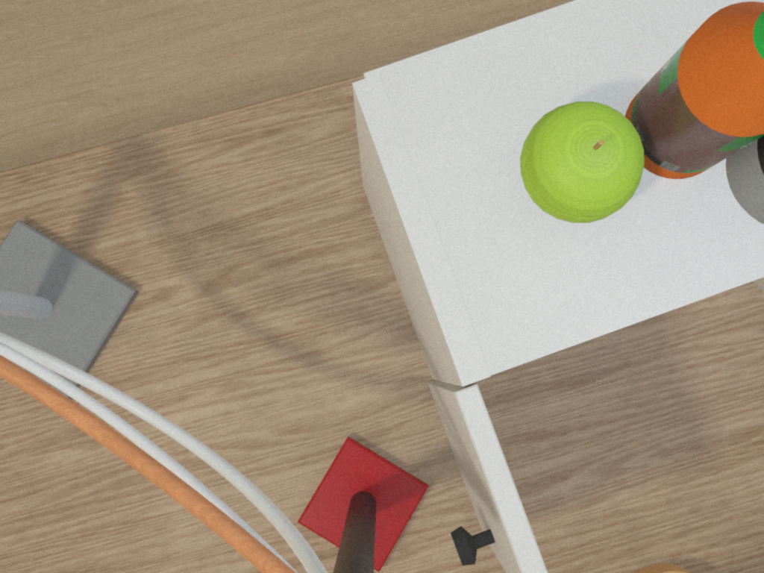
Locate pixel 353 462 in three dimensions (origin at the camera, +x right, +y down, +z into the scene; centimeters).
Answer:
(-2.5, 15.4, 70.7)

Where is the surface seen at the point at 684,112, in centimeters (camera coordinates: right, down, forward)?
(14.6, -8.4, 39.1)

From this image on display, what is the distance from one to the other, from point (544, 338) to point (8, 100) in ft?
4.10

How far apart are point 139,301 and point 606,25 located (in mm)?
468

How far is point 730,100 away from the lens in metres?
0.36

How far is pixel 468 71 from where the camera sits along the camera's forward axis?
477 millimetres

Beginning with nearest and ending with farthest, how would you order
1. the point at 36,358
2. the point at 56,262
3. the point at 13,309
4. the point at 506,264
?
the point at 506,264 → the point at 36,358 → the point at 13,309 → the point at 56,262

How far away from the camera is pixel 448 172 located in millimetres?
471

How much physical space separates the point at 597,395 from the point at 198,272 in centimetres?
37.8

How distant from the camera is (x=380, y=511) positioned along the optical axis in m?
0.70

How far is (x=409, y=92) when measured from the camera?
47.6 cm

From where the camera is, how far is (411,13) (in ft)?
4.66

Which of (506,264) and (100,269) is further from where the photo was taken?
(100,269)

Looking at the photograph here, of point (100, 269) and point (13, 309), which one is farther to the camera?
point (100, 269)

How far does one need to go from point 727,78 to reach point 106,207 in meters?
0.56

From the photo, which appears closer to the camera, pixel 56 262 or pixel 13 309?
pixel 13 309

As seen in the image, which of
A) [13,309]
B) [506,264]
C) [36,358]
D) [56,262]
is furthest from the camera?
[56,262]

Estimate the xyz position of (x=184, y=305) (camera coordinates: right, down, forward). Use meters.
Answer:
(-0.180, 0.017, 0.735)

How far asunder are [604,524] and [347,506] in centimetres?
22.9

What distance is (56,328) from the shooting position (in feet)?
2.36

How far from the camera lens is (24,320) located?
2.359 feet

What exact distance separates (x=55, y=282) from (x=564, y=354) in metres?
0.46

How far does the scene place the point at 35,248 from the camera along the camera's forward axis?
28.57 inches
